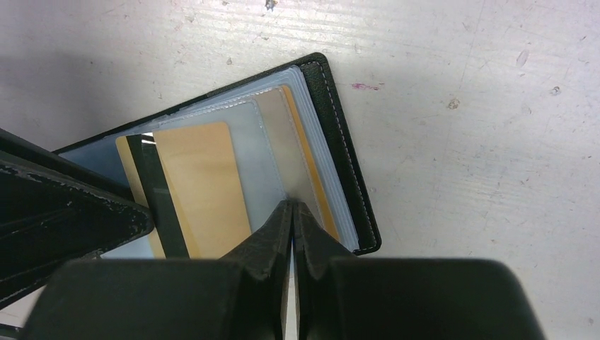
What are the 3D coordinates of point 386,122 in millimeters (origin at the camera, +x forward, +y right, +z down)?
(145, 42, -22)

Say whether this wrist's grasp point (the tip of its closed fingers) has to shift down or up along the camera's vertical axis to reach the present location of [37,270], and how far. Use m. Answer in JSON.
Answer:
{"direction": "down", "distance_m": 0.022}

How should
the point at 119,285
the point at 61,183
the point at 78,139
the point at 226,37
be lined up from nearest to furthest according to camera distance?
the point at 119,285, the point at 61,183, the point at 226,37, the point at 78,139

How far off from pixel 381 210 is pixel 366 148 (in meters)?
0.03

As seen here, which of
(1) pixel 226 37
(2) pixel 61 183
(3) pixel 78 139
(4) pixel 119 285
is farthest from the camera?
(3) pixel 78 139

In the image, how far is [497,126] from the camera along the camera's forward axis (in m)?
0.14

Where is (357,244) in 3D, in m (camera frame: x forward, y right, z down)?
(0.161, 0.032, 0.039)

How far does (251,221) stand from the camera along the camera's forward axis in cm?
15.8

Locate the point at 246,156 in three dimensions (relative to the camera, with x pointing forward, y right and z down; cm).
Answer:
(14.9, -2.5, -0.6)

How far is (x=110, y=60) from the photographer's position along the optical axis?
0.15m

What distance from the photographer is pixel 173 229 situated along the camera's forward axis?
0.528 feet

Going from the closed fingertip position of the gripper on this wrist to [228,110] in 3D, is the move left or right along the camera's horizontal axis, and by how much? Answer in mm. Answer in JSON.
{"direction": "left", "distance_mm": 29}

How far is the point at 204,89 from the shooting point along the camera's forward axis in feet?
0.49

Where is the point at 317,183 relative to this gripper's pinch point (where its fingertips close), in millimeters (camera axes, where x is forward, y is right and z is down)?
(2, 13, -12)

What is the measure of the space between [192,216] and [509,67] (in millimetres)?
165

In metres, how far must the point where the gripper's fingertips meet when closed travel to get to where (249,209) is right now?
0.02

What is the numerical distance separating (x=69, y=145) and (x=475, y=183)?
0.21 meters

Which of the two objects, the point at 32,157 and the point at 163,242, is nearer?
the point at 32,157

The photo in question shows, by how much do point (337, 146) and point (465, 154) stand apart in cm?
6.1

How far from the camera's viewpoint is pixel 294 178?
0.15m

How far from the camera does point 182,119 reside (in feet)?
0.48

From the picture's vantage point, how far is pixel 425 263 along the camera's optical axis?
3.3 centimetres

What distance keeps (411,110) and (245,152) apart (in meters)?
0.08

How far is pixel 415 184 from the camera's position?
15.3 centimetres

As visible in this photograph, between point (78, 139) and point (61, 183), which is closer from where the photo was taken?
point (61, 183)

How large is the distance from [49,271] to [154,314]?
0.13m

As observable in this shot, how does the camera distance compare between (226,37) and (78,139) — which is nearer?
(226,37)
